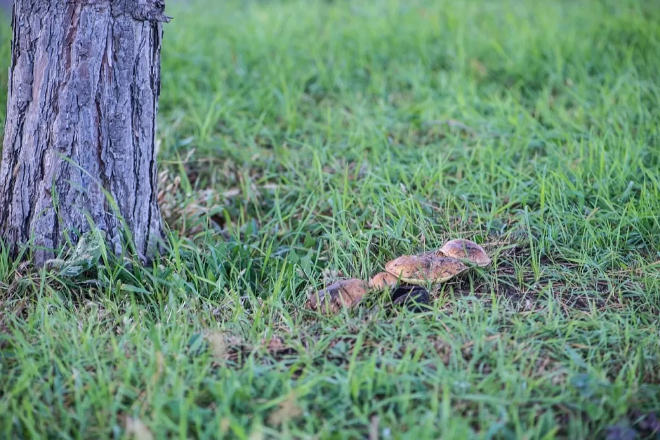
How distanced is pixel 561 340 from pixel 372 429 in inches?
34.2

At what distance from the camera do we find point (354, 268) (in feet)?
8.96

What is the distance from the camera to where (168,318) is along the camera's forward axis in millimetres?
2355

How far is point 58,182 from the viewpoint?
8.36 feet

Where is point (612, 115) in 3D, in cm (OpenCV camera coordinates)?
(182, -68, 376)

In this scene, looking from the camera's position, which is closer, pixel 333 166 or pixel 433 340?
pixel 433 340

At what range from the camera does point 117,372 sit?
6.62 ft

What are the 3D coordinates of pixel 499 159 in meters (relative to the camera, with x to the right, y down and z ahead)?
(1.00, -0.35, 3.43)

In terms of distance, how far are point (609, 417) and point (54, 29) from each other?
2567mm

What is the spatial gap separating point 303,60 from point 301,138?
3.53 ft

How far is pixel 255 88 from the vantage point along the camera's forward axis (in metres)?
4.28

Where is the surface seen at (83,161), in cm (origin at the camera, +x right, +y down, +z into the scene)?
(-108, -25, 254)

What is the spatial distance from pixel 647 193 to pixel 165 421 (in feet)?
8.30

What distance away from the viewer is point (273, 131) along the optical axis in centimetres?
382

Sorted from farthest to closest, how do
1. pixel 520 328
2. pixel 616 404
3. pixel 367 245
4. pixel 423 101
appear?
1. pixel 423 101
2. pixel 367 245
3. pixel 520 328
4. pixel 616 404

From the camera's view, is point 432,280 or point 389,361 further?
point 432,280

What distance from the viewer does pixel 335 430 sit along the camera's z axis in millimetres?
1842

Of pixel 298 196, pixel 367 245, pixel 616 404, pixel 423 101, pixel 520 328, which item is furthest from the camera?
pixel 423 101

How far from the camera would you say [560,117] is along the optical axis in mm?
3840

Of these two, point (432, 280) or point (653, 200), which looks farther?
point (653, 200)

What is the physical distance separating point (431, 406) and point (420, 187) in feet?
5.16

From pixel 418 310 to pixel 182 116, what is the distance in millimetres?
2231

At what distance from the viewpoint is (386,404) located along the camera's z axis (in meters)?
1.96
